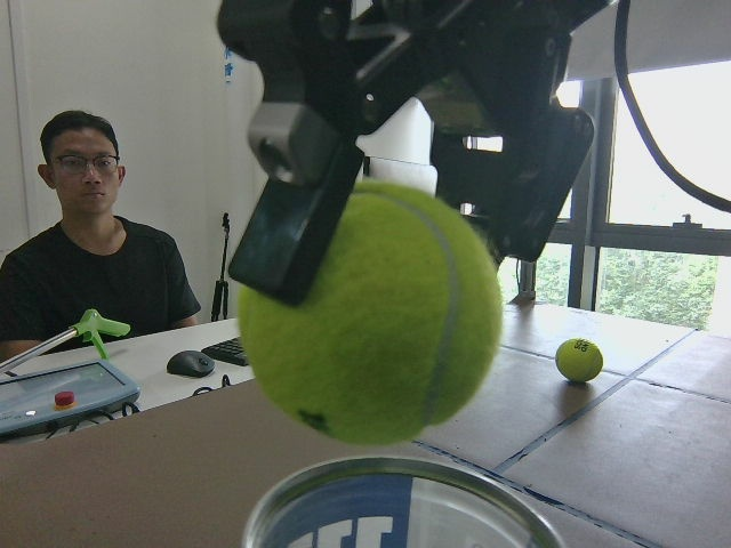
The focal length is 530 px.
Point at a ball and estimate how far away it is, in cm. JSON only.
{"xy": [386, 347], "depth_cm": 13.5}
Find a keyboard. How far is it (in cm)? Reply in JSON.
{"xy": [226, 351], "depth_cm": 121.7}
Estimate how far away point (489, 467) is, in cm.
56.2
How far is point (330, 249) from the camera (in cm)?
13.7
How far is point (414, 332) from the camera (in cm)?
13.6
